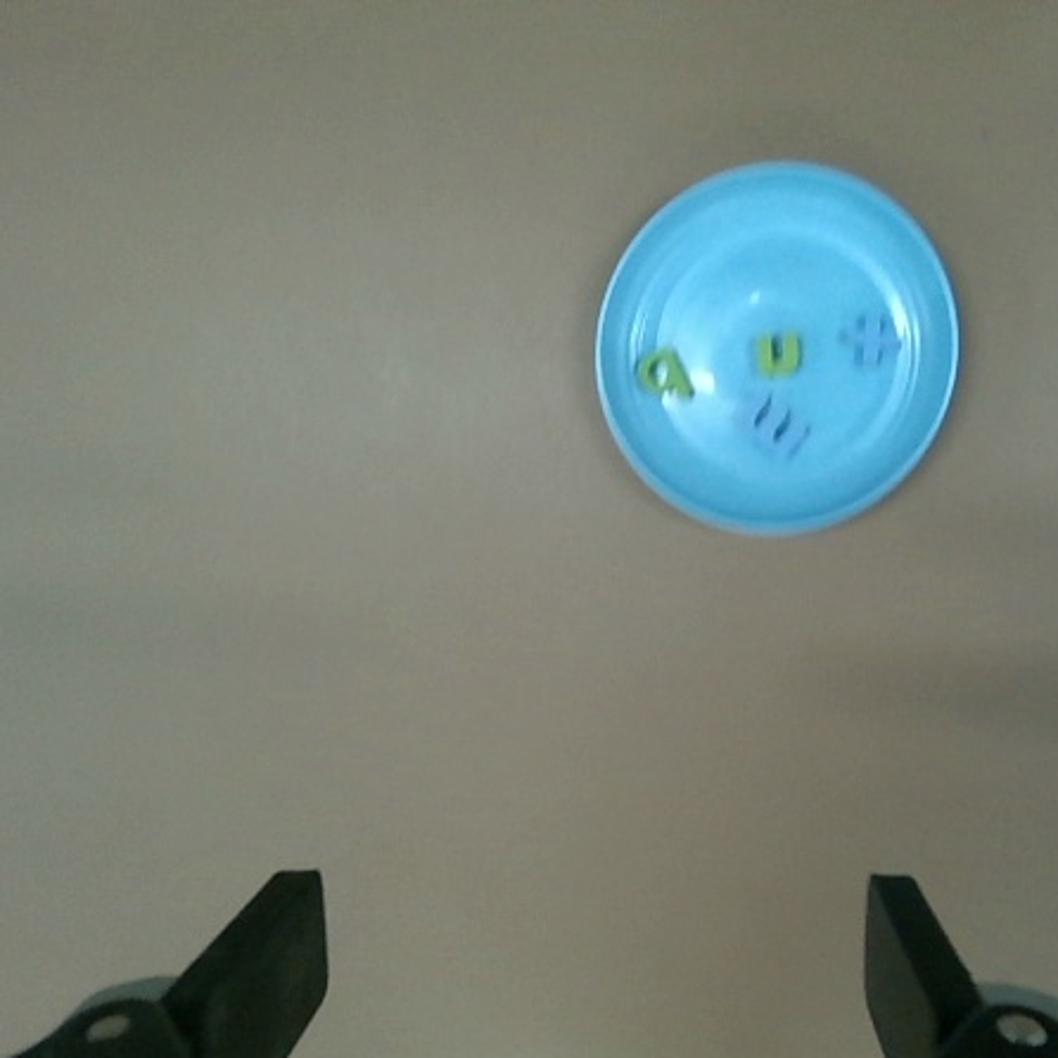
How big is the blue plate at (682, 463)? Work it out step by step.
Actual size: about 20.3 cm
Opposite edges: (778, 162), (778, 534)
Apparent size = 534 - 162 = 372 px
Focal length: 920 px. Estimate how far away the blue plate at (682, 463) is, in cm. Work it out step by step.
Distance from the camera = focal length * actual size / apparent size = 920 * 20.3 / 372 = 50.2 cm
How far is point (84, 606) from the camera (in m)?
0.613
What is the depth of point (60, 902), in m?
0.648
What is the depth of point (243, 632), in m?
0.601
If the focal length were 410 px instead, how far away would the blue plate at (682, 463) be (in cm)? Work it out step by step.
Distance from the camera = focal length * actual size / apparent size = 410 * 20.3 / 372 = 22.4 cm
